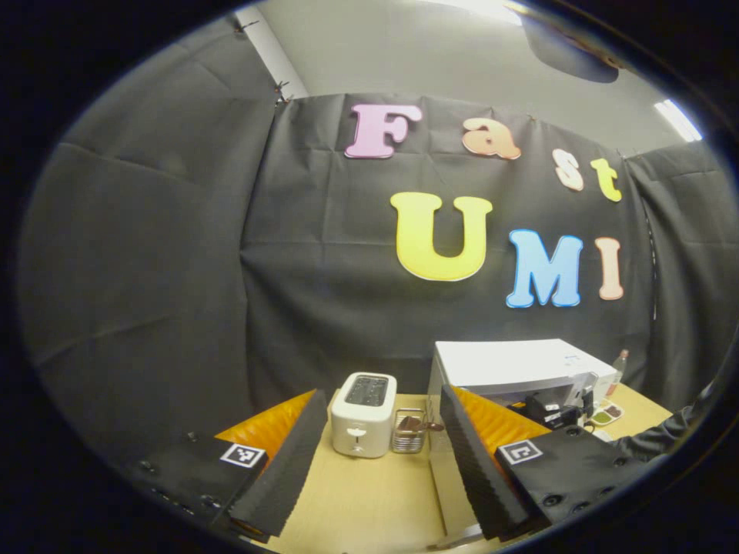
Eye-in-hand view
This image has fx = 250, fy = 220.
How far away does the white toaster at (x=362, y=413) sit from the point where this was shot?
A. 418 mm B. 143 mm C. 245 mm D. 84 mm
A. 418 mm
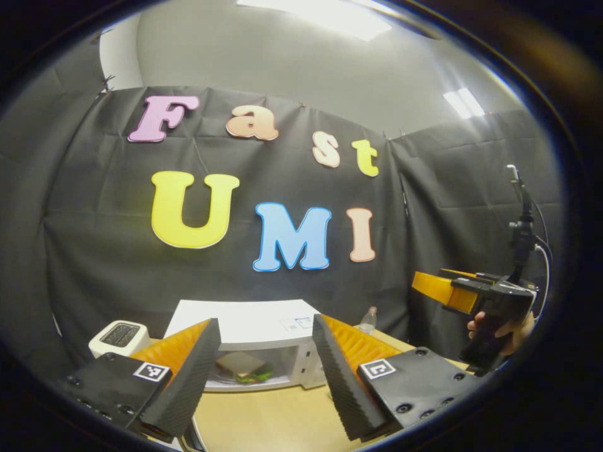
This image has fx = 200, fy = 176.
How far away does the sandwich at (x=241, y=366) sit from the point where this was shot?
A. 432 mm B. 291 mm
A. 432 mm
